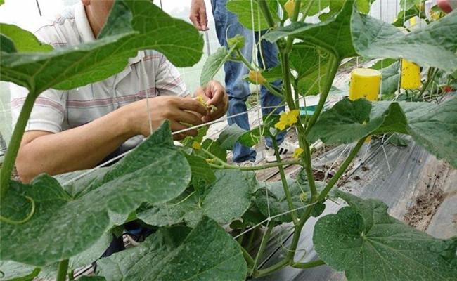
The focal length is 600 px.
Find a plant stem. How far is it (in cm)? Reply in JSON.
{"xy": [255, 166], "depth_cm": 116.5}
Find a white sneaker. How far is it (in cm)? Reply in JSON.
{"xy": [282, 151], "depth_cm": 253.1}
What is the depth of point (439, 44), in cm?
92.7
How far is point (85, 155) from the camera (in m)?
1.45
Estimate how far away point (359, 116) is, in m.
1.08
